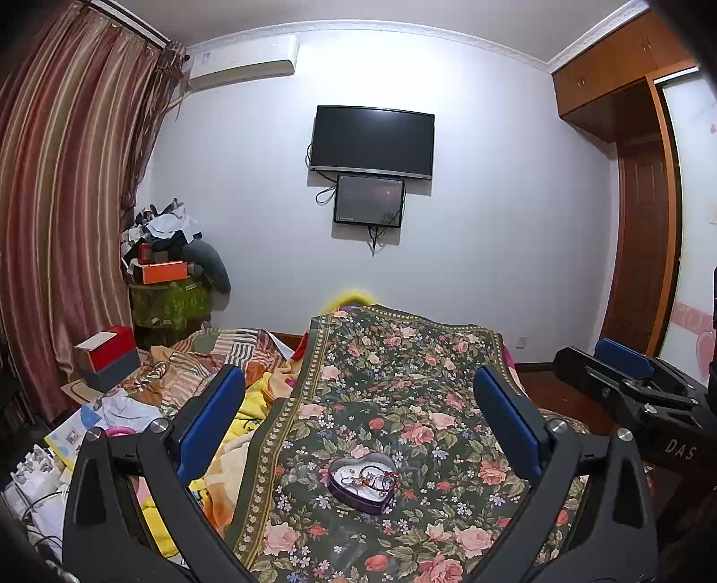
Input: Pick the farther one: the spot at pixel x=380, y=80 or the spot at pixel x=505, y=340.
Output: the spot at pixel x=505, y=340
Input: Estimate the camera's range to the spot at pixel x=381, y=241. (Unit: meters) Roughly is fine.
Output: 1.6 m
Input: At what distance from the camera does the spot at pixel x=343, y=203 appear? (Unit: meters) Roughly is fine.
Output: 1.5 m
Input: does the spot at pixel x=274, y=256 sit further than 4 m away from the lens
Output: no
Input: The spot at pixel x=152, y=286 or the spot at pixel x=485, y=153, which one's closer?
Output: the spot at pixel x=152, y=286
Input: dist the spot at pixel x=152, y=286 to the spot at pixel x=381, y=241? (Unit: meters) Roughly is fine.
Output: 1.4 m
Input: What is the true 3D distance from the spot at pixel x=380, y=80 to the spot at pixel x=505, y=340? (Unit: meters) Roughly is fine.
Output: 2.0 m
Input: distance the spot at pixel x=343, y=203 and the spot at pixel x=485, y=153
(Unit: meters) Roughly is fine.
Output: 1.0 m
